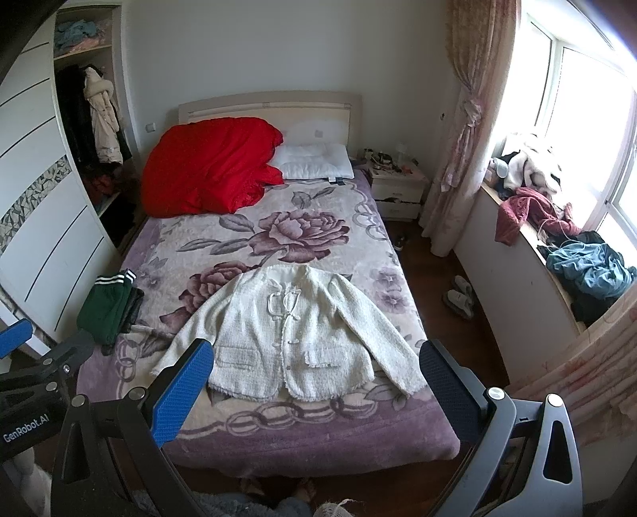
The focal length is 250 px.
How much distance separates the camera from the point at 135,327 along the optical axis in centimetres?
80.3

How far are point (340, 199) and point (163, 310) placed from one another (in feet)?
3.847

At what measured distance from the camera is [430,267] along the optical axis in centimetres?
181.0

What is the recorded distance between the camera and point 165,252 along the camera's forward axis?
1121mm

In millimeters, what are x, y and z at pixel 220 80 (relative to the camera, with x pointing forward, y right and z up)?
(1439, -796, 1576)

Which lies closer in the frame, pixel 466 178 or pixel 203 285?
pixel 203 285

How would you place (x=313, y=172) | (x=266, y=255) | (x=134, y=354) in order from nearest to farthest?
(x=134, y=354), (x=266, y=255), (x=313, y=172)

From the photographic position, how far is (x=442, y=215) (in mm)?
1707

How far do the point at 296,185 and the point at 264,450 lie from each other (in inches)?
59.08

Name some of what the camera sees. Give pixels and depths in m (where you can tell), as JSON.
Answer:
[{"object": "white tweed jacket", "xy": [287, 338], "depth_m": 0.823}, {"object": "bed", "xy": [318, 433]}]

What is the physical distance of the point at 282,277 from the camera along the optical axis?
101.9 cm

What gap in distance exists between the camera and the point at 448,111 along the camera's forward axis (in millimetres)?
1496

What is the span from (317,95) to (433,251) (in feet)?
5.232

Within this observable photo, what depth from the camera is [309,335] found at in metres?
0.839

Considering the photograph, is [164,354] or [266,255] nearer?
[164,354]

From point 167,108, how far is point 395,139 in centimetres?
211.5

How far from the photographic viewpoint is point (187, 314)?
872mm

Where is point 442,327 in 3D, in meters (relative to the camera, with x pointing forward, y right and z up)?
(1.462, 0.839, -0.378)
